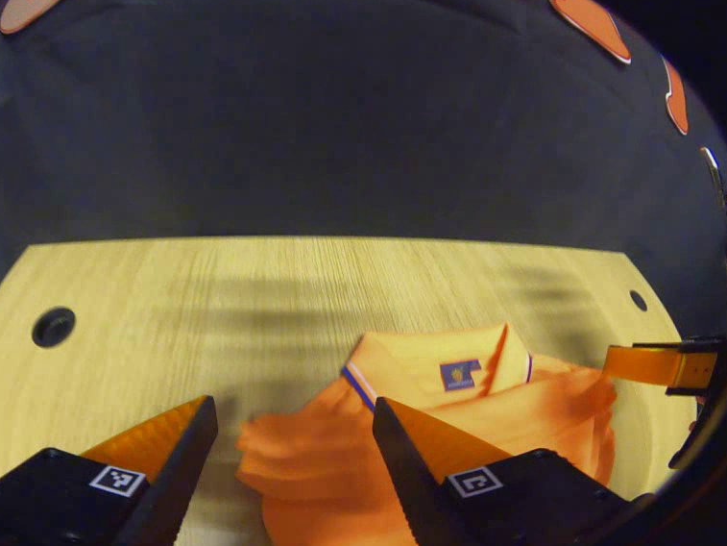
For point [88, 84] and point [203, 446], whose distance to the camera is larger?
point [88, 84]
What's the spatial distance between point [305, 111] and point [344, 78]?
5 centimeters
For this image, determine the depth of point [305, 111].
25 centimeters
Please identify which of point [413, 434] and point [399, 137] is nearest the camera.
point [413, 434]
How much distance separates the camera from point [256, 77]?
21 centimeters
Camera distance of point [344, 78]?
22 centimeters
